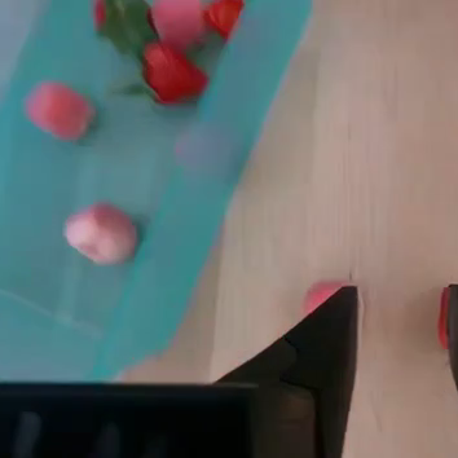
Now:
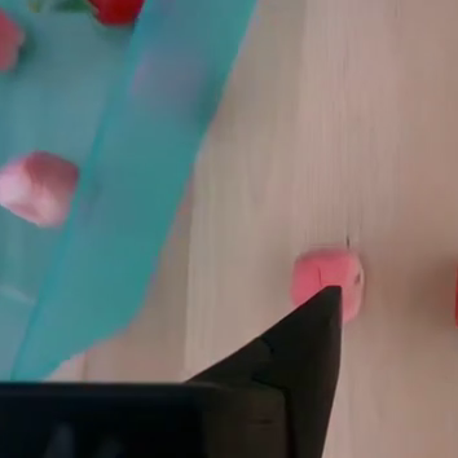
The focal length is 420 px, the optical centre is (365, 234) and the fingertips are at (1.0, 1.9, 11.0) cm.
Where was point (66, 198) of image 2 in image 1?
[123, 241]
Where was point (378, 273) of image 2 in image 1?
[375, 302]
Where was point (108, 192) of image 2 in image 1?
[164, 233]
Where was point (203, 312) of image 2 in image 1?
[228, 331]
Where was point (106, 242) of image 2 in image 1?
[163, 274]
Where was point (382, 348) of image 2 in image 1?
[381, 366]
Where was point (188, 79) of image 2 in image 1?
[229, 149]
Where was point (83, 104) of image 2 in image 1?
[138, 165]
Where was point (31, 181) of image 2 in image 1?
[98, 226]
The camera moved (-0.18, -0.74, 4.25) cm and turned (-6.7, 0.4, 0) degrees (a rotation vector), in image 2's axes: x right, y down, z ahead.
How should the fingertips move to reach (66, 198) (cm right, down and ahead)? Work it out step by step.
In image 1: (123, 241)
Lens distortion: small
With the camera's turn undone = (123, 241) rotated by (6.7, -0.4, 0) degrees = (118, 192)
Shift in x = 118 − 66 = 52 px
Pixels from centre = 118 − 365 = -247 px
Depth = (focal length × move right − pixels from centre × move ahead) / shift = (420 × (-0.18) − (-247) × 4.25) / 52 = (-75.6 − (-1049.75)) / 52 = 974.15 / 52 = 18.7 cm
Right of the camera ≈ -13.5 cm
Down from the camera ≈ -1.6 cm
Offset = (right, down, depth) − fingertips = (-13.5, -1.6, 18.7) − (1.0, 1.9, 11.0) = (-14.5, -3.5, 7.7) cm
Is that point where the fingertips would close? no
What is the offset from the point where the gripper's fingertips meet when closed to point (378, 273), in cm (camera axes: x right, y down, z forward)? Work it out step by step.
In image 1: (375, 302)
Lens distortion: small
With the camera's turn undone = (375, 302) rotated by (6.7, -0.4, 0) degrees = (372, 252)
Shift in y = 252 − 273 = -21 px
Pixels from centre = 252 − 234 = 18 px
Depth = (focal length × move down − pixels from centre × move ahead) / shift = (420 × (-0.74) − 18 × 4.25) / (-21) = (-310.8 − 76.5) / (-21) = -387.3 / (-21) = 18.4 cm
Right of the camera = (x − centre x) × depth / focal length = (378 − 365) × 18.4 / 420 = 0.6 cm
Down from the camera = (y − centre y) × depth / focal length = (273 − 234) × 18.4 / 420 = 1.7 cm
Offset = (right, down, depth) − fingertips = (0.6, 1.7, 18.4) − (1.0, 1.9, 11.0) = (-0.4, -0.2, 7.4) cm
Is that point where the fingertips would close? no
